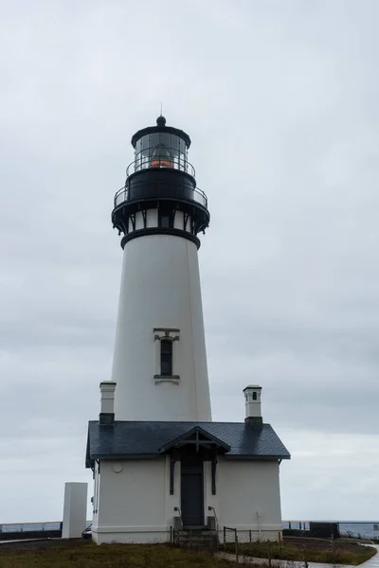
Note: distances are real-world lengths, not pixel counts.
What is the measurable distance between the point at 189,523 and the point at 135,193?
14373mm

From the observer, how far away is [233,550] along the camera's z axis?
20.0 m

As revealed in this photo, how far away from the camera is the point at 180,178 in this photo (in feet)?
99.1

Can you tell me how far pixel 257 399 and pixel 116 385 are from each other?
19.2 ft

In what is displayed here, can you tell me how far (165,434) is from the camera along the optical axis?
24828 millimetres

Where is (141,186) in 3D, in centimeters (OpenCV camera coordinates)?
(-217, -445, 2994)

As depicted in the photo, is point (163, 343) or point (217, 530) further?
point (163, 343)

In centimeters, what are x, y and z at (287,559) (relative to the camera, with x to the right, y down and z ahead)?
(264, 742, 1777)

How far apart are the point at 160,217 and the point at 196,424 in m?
9.44

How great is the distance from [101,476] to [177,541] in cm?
346

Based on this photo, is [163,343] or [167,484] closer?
[167,484]

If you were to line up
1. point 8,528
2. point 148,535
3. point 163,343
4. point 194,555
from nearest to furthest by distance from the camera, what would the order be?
point 194,555
point 148,535
point 163,343
point 8,528

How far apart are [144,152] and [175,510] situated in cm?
1662

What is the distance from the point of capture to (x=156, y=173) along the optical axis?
98.5ft

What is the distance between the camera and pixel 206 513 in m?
23.5

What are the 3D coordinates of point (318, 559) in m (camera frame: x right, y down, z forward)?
(3.47, 7.39, 17.69)

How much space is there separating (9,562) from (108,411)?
874 cm

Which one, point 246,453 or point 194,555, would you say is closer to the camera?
point 194,555

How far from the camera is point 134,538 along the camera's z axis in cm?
2300

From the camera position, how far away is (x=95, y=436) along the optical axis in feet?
79.6

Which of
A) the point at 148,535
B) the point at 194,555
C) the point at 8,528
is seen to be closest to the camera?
the point at 194,555

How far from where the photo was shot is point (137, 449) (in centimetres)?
2348

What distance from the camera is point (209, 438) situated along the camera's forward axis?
23516 millimetres
